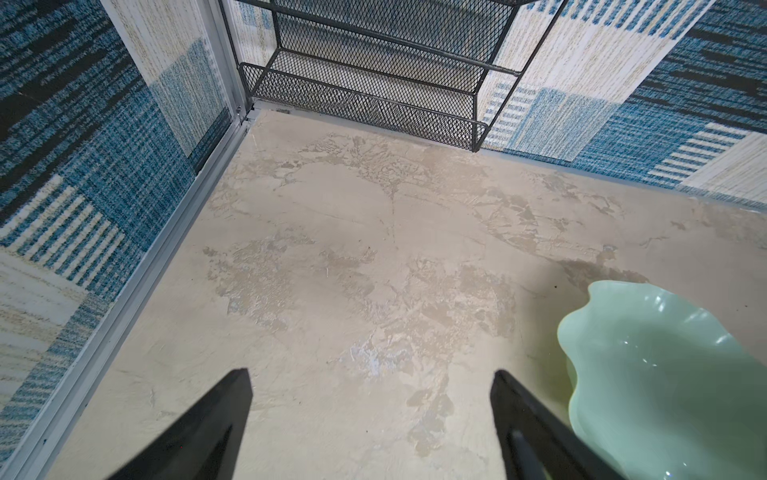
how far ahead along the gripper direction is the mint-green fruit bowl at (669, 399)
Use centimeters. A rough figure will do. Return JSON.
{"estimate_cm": 13}
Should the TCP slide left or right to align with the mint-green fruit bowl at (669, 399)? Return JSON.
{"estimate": "right"}
